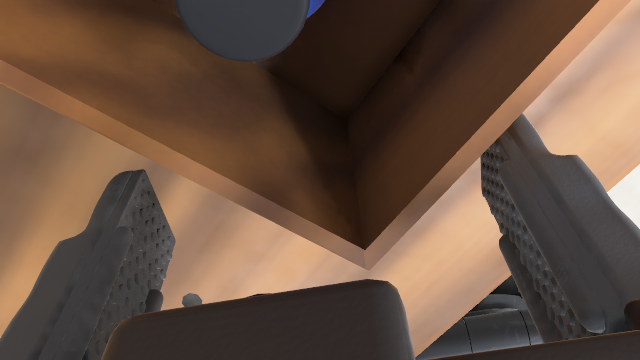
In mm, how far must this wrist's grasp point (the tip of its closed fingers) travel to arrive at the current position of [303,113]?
28

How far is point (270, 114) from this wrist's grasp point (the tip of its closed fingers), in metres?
0.024

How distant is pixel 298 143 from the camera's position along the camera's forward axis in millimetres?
157

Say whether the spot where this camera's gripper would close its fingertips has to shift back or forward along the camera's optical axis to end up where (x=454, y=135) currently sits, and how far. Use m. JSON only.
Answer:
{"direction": "back", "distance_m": 0.034}

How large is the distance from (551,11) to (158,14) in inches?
4.43

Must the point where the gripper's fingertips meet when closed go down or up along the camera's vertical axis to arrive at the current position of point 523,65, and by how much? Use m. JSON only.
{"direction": "up", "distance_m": 0.024}

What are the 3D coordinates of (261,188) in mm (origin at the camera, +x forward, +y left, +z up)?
(128, 14, -2)

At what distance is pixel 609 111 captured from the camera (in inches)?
8.07

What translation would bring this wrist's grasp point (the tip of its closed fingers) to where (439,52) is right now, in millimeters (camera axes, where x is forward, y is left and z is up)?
(-4, -35, 36)

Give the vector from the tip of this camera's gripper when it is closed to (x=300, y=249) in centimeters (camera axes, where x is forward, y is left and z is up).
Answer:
(8.1, 0.8, -3.1)

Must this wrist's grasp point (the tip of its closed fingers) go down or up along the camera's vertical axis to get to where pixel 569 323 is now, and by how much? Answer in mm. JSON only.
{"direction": "down", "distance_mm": 27}

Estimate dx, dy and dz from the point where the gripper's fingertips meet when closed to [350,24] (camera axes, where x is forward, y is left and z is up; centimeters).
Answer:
(1.8, -1.1, 5.1)

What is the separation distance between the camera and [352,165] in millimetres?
169

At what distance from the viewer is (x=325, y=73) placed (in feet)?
0.608

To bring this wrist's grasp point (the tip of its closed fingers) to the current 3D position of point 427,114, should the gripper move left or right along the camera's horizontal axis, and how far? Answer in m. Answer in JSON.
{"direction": "right", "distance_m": 0.029}

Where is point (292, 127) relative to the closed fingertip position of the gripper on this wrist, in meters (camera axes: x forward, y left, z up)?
(0.005, 0.007, 0.016)

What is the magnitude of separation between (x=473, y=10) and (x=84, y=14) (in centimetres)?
10.3

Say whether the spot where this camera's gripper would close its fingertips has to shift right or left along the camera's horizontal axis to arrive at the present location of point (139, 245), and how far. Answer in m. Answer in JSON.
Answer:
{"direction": "left", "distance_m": 0.046}

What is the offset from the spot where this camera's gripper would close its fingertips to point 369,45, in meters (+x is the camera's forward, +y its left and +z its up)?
(0.022, -0.018, 0.045)
